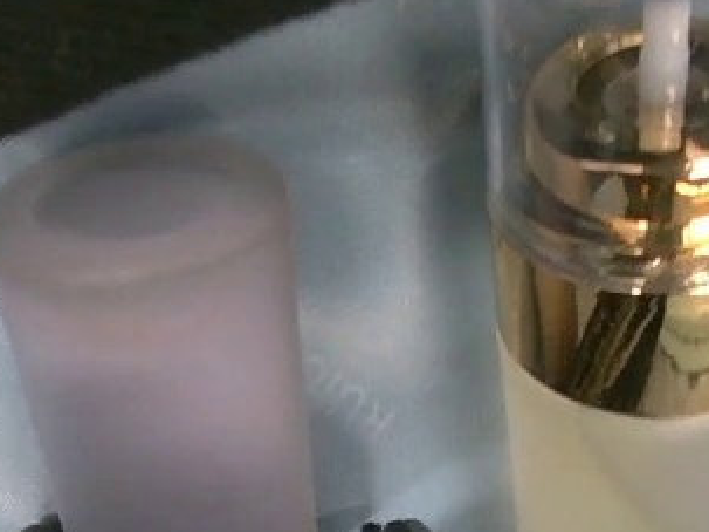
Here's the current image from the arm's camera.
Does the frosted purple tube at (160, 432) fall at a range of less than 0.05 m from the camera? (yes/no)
No
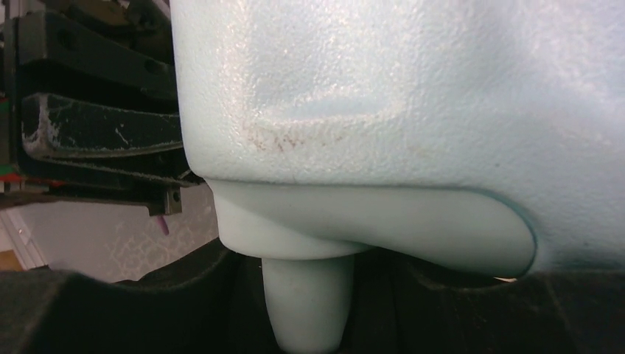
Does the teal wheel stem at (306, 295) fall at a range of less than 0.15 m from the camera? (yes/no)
Yes
